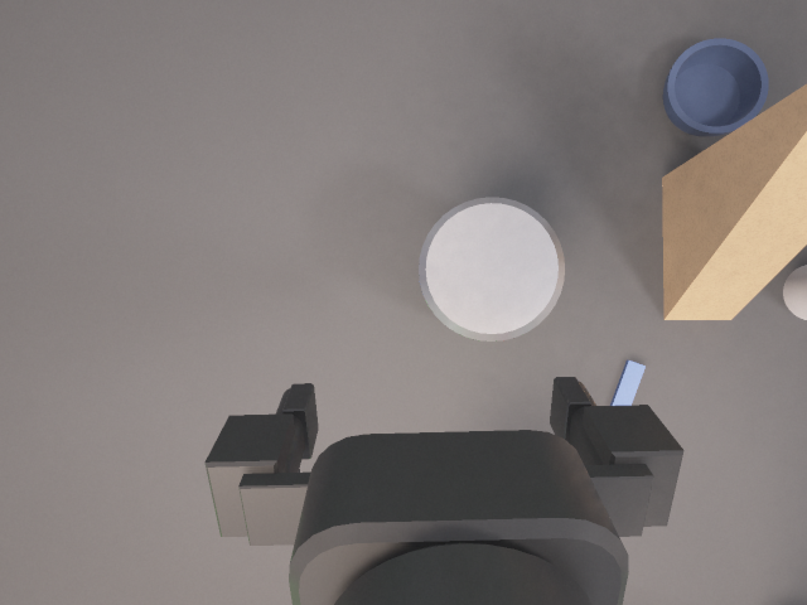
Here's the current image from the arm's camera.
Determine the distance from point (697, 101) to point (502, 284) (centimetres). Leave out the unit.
22
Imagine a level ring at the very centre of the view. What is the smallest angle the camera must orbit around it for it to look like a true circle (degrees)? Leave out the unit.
6
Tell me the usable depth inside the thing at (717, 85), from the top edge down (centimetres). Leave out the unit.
2
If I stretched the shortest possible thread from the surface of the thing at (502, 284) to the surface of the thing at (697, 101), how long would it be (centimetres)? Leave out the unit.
13
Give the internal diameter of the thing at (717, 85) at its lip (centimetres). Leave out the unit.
5
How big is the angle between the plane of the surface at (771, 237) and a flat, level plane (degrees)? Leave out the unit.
62
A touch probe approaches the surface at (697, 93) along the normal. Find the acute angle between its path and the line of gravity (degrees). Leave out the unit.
0
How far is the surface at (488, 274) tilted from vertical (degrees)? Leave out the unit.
90
